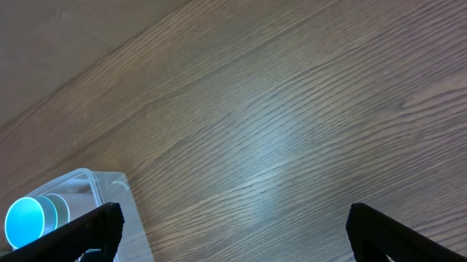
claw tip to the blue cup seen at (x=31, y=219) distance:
42.1cm
